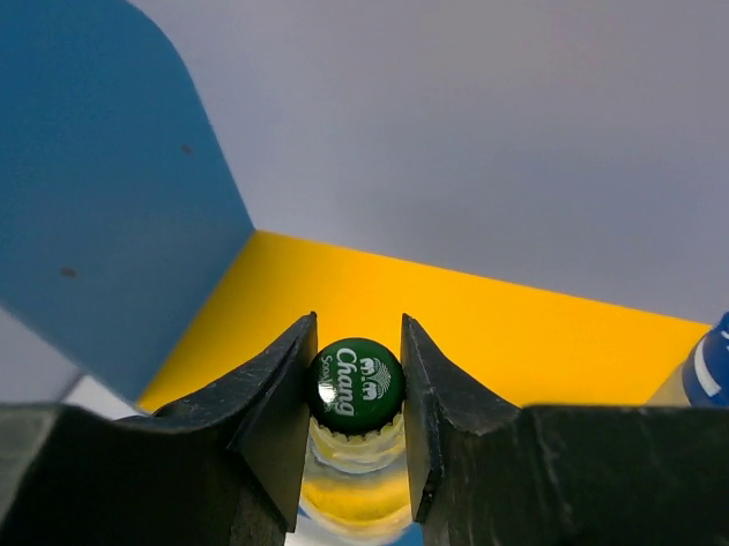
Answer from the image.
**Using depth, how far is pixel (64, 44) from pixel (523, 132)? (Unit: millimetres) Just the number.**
345

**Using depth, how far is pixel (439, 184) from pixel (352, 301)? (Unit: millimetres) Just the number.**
176

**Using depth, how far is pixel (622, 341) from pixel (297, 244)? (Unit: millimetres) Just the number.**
290

